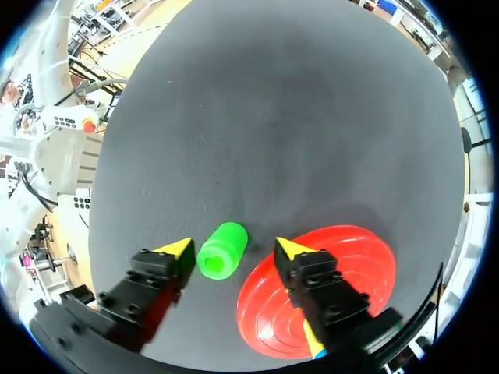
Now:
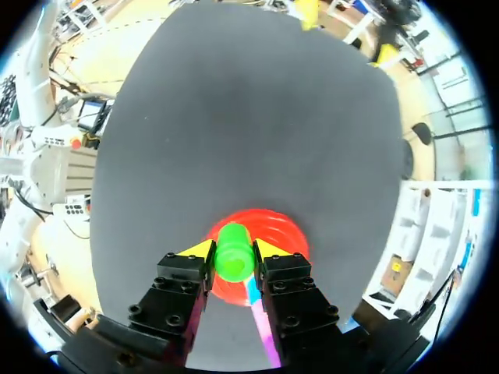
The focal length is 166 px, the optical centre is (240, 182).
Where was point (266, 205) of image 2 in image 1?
[355, 215]
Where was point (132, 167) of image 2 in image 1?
[143, 145]
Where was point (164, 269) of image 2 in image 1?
on the gripper
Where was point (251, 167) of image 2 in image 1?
[336, 150]
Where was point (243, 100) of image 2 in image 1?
[312, 57]
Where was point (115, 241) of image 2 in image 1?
[114, 250]
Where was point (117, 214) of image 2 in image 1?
[117, 213]
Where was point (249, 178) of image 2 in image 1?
[334, 167]
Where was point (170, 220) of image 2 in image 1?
[192, 232]
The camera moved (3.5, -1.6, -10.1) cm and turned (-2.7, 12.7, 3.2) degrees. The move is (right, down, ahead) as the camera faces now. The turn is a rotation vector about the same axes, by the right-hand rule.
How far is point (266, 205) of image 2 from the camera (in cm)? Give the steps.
Same point in image 1: (355, 215)
Lens distortion: too large to triangulate
Estimated depth ≈ 23.6 cm
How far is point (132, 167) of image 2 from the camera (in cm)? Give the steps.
Same point in image 1: (143, 145)
Lens distortion: too large to triangulate
Estimated depth ≈ 22.4 cm
